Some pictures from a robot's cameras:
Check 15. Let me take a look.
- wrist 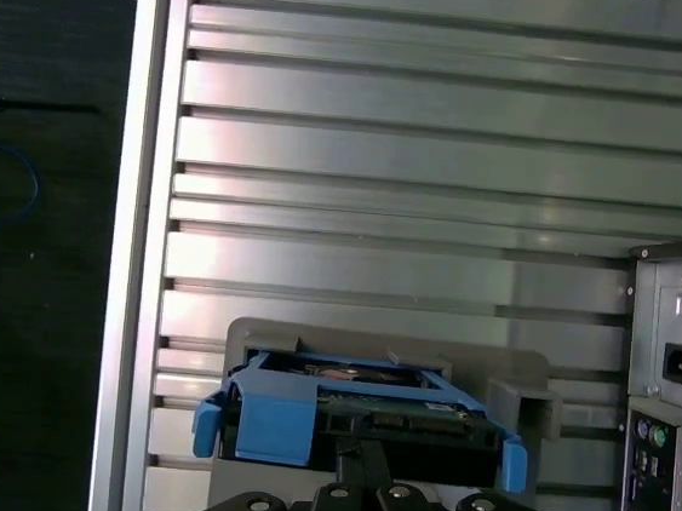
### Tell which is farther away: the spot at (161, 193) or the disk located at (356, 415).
The spot at (161, 193).

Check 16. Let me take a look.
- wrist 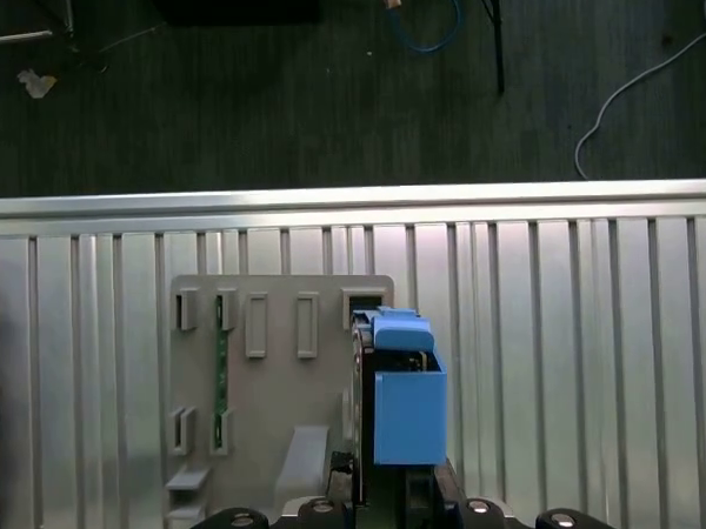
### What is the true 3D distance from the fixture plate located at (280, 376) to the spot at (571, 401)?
28.0 cm.

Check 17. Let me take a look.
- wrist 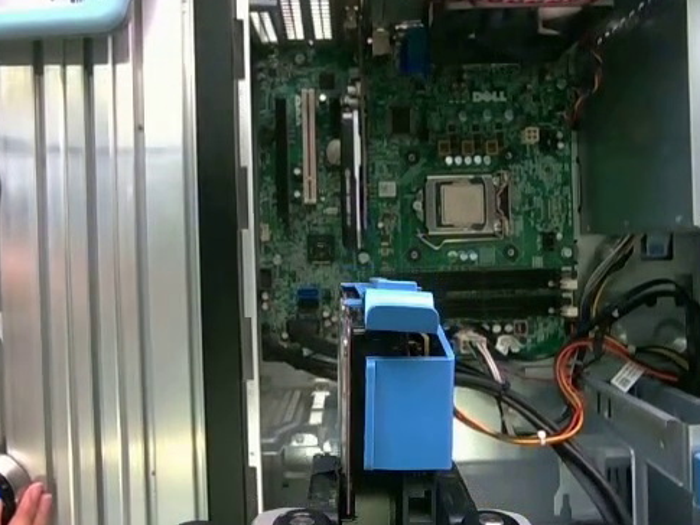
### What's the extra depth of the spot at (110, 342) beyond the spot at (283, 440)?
14.6 cm.

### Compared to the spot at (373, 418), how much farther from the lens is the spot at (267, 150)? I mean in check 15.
16.0 cm.

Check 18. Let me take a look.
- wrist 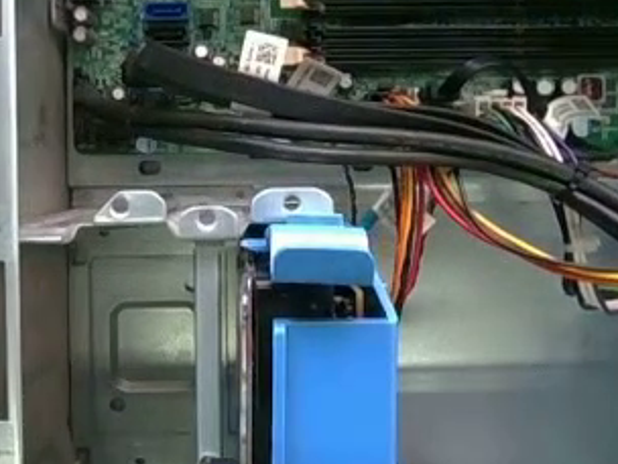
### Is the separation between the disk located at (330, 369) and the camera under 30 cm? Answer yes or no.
Yes.

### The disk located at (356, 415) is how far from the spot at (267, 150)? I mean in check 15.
21.4 cm.

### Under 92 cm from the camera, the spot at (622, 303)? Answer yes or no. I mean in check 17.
Yes.

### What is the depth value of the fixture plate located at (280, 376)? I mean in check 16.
43.0 cm.

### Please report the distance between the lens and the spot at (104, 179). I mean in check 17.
45.3 cm.

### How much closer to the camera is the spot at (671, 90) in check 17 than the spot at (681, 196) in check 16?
14.0 cm.

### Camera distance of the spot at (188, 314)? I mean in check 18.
32.3 cm.

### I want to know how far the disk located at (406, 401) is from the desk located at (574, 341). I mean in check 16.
38.3 cm.

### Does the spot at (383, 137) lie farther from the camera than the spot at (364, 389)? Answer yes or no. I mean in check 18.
Yes.

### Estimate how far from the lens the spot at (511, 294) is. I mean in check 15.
33.2 cm.

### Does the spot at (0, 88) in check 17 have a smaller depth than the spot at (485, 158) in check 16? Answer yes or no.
Yes.

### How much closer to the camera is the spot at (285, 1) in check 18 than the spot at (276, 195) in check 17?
14.9 cm.

